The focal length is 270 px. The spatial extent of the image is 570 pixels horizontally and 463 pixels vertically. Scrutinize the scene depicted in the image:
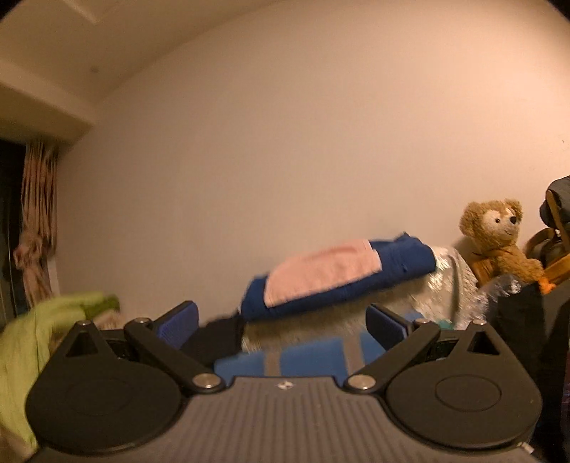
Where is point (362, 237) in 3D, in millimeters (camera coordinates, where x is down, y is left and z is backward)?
(-12, -268, -886)

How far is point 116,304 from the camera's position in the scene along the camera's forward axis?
3.669ft

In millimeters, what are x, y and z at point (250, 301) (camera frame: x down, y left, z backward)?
(168, 95, -725)

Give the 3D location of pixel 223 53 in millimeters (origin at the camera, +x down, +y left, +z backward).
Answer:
(-954, 308, -1071)

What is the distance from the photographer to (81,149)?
4.321 ft

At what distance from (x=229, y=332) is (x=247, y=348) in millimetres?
81

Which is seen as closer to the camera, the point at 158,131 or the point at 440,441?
the point at 440,441

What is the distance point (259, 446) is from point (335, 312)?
705mm

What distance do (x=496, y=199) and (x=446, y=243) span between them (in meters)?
0.281

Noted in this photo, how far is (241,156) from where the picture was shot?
1.015m

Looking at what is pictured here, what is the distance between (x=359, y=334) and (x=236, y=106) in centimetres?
100.1

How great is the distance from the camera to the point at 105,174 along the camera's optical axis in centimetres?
122.2

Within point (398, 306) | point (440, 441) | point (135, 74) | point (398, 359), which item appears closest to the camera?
point (440, 441)

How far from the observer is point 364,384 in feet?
0.181

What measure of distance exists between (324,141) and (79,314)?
122.5 centimetres

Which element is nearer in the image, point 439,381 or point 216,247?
point 439,381

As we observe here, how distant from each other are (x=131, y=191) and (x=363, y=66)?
48.45 inches

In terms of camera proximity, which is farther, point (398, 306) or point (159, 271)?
point (159, 271)

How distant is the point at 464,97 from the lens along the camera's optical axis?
785 millimetres

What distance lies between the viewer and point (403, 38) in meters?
0.862

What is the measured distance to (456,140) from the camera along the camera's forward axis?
2.603ft

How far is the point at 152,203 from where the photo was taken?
1117mm

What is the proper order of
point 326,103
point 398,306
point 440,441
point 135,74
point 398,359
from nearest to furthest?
point 440,441 → point 398,359 → point 398,306 → point 326,103 → point 135,74
